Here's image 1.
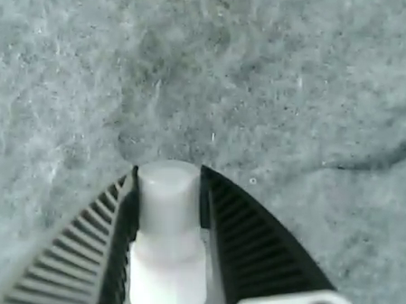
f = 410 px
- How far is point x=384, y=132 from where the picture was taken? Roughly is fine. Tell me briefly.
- 7 inches or so.
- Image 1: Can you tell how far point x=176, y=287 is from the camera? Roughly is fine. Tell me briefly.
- Looks like 5 inches.
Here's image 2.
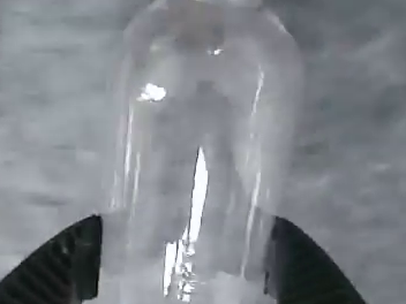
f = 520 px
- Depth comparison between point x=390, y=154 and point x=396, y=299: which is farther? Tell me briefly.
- Point x=396, y=299, it's more distant.
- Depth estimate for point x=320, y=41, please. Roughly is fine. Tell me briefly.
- Somewhere near 5 inches.
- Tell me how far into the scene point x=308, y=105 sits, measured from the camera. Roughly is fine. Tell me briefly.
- I'd estimate 6 inches.
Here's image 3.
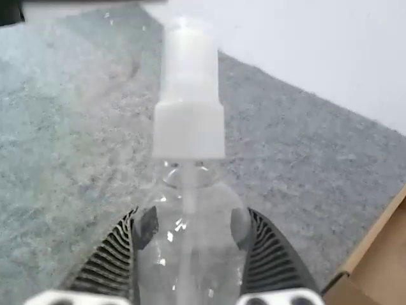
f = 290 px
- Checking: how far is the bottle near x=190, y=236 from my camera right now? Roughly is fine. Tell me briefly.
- Somewhere near 4 inches.
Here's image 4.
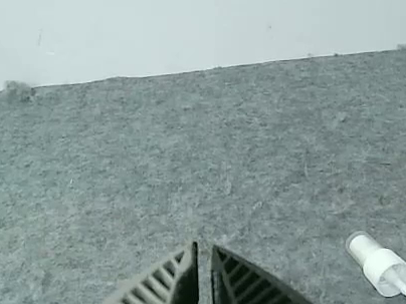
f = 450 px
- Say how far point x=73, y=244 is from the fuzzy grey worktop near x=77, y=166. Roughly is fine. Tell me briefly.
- Roughly 4 inches.
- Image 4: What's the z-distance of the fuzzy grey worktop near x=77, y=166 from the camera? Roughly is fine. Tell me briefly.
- The fuzzy grey worktop near x=77, y=166 sits about 19 inches away.
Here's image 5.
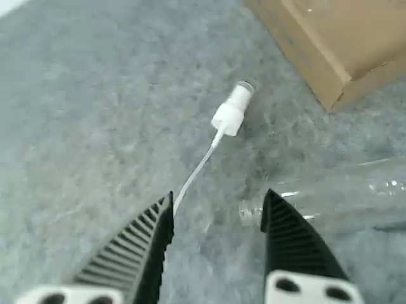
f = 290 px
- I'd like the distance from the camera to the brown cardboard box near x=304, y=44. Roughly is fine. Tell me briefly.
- It's about 8 inches away.
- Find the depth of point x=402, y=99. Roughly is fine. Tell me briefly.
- 8 inches, roughly.
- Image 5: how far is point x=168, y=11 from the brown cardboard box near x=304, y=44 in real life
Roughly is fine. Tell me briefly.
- About 5 inches apart.
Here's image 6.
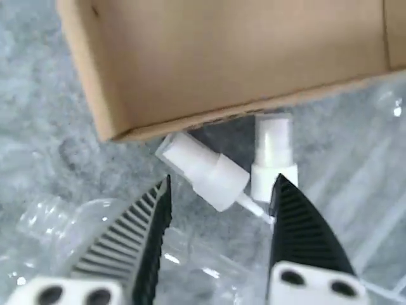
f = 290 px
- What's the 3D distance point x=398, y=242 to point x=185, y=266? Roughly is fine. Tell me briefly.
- My estimate is 5 inches.
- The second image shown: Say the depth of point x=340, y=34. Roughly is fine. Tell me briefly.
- That's 5 inches.
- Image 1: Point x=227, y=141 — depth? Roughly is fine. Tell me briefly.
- Looks like 7 inches.
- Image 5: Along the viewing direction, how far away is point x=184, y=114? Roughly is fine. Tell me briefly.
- Roughly 9 inches from the viewpoint.
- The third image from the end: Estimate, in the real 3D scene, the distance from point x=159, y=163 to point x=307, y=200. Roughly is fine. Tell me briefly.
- Roughly 6 inches.
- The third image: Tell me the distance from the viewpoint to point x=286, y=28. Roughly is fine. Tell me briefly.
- 16 inches or so.
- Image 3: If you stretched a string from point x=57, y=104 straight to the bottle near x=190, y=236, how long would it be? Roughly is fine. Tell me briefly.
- Approximately 11 inches.
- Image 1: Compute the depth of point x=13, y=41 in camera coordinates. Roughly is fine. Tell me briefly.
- Looks like 6 inches.
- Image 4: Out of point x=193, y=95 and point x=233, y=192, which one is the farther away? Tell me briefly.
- My answer is point x=193, y=95.
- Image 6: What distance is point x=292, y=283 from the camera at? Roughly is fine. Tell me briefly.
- Looks like 3 inches.
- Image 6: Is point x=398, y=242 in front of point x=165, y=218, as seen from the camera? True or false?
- false
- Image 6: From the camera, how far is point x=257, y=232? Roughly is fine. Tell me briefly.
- It's about 6 inches away.
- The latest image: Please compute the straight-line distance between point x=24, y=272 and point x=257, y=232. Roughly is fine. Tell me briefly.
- I get 5 inches.
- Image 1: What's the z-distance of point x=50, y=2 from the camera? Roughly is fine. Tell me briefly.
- Around 6 inches.
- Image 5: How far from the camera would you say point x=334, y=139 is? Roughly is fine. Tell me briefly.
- Somewhere near 8 inches.
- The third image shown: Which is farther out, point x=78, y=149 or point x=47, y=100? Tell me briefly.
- Point x=47, y=100, it's more distant.
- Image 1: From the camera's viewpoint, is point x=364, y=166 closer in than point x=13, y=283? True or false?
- false
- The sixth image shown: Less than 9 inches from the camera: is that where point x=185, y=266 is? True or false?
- true
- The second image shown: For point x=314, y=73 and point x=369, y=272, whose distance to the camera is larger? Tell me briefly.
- Point x=369, y=272, by depth.
